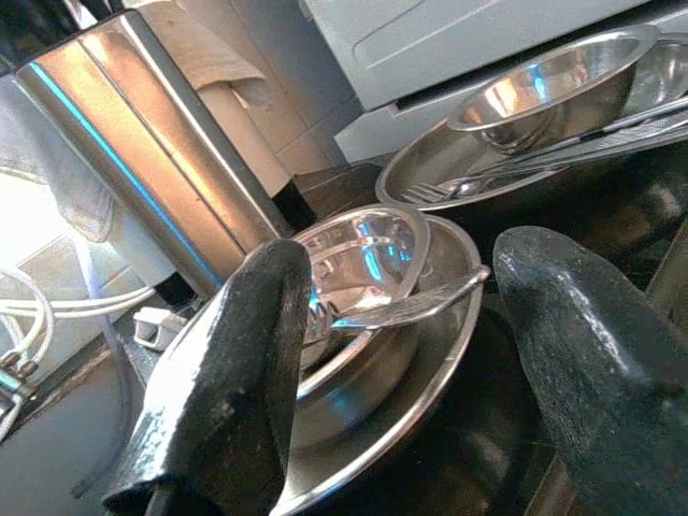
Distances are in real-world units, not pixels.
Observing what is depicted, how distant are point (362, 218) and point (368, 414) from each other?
0.322ft

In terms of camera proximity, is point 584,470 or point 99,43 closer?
point 584,470

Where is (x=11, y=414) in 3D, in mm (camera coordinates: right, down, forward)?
(-348, 173, 446)

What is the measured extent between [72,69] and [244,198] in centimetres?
15.4

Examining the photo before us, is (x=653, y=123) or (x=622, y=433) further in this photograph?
(x=653, y=123)

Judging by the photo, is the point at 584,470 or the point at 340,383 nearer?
the point at 584,470

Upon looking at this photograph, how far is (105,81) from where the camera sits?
0.324 m

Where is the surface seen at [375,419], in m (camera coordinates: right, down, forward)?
(0.012, 0.065, 0.163)

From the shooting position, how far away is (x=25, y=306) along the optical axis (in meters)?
0.430

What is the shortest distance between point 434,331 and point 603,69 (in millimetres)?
219

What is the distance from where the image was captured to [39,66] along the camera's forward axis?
301 mm

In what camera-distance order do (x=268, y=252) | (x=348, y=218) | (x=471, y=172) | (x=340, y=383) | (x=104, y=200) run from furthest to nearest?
(x=104, y=200) > (x=471, y=172) > (x=348, y=218) > (x=340, y=383) > (x=268, y=252)

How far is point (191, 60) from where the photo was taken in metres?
0.422

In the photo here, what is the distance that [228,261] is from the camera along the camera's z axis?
0.372m

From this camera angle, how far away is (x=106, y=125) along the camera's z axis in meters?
0.324

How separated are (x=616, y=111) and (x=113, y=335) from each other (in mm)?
511

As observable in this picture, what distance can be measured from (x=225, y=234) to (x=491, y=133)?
0.228 m

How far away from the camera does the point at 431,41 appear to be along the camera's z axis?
42.6 centimetres

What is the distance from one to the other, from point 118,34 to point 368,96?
0.950ft

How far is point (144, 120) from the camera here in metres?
0.336

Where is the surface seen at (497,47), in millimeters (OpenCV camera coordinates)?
(139, -183, 386)

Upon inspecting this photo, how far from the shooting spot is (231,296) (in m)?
0.069

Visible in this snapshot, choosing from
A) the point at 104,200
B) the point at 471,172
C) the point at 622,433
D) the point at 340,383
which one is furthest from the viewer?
the point at 104,200
